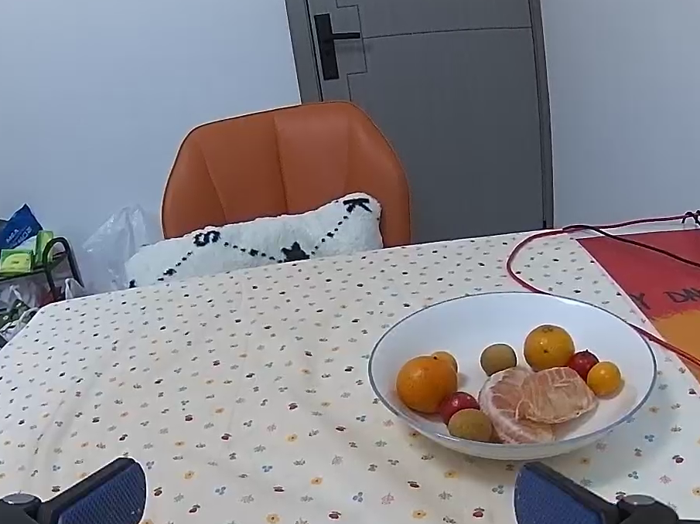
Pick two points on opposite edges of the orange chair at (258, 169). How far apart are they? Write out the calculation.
Physical size ~ 45.6 cm
Endpoints: (171, 167), (405, 175)
Apparent size = sqrt((405 - 171)**2 + (175 - 167)**2) = 234 px
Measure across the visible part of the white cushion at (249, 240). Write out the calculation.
Physical size ~ 47.6 cm
Endpoints: (126, 261), (379, 219)
Apparent size = sqrt((379 - 126)**2 + (261 - 219)**2) = 256 px
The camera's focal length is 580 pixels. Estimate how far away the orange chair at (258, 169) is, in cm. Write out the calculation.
Distance = focal length * physical size / apparent size = 580 * 45.6 / 234 = 113.0 cm
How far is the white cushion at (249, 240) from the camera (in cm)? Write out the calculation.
Distance = focal length * physical size / apparent size = 580 * 47.6 / 256 = 107.8 cm
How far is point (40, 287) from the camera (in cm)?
204.1
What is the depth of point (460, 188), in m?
2.056
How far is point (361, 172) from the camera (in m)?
1.093
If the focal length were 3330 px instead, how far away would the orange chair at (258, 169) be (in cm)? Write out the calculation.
Distance = focal length * physical size / apparent size = 3330 * 45.6 / 234 = 648.9 cm
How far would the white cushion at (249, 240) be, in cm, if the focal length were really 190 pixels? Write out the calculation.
Distance = focal length * physical size / apparent size = 190 * 47.6 / 256 = 35.3 cm
